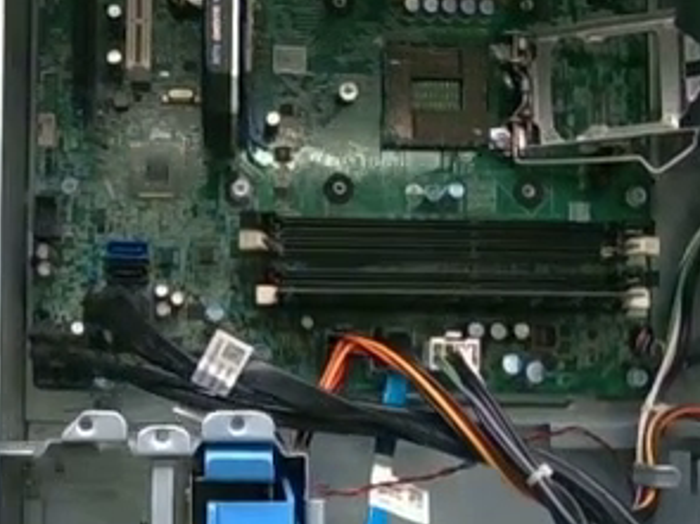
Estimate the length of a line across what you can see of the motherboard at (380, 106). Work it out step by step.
Actual size ≈ 24.1 cm
Edge pixels: (37, 98), (675, 114)
Size in the image = √((675 − 37)² + (114 − 98)²) = 638 px
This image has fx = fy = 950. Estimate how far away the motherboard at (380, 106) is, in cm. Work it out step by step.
Distance from the camera = focal length × actual size ÷ size in the image = 950 × 24.1 ÷ 638 = 35.9 cm
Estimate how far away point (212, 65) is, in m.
0.299
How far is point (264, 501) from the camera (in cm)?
22.6
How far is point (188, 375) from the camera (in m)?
0.303
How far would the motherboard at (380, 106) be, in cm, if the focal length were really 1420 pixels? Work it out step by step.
Distance from the camera = focal length × actual size ÷ size in the image = 1420 × 24.1 ÷ 638 = 53.6 cm
